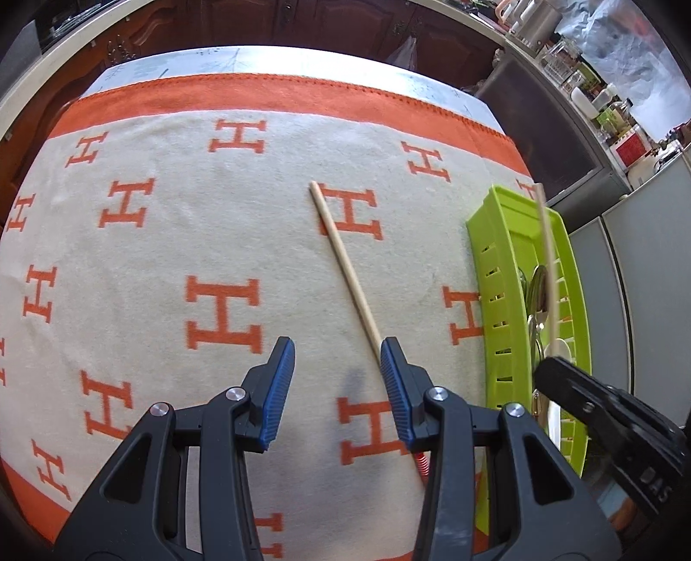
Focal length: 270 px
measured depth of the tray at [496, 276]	7 in.
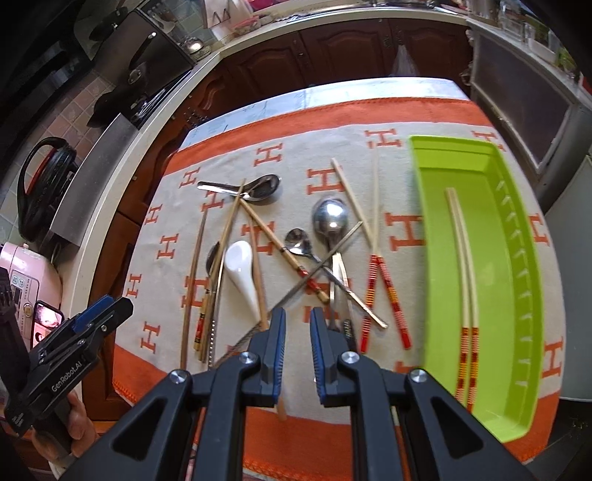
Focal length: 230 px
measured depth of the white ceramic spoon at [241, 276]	9 in.
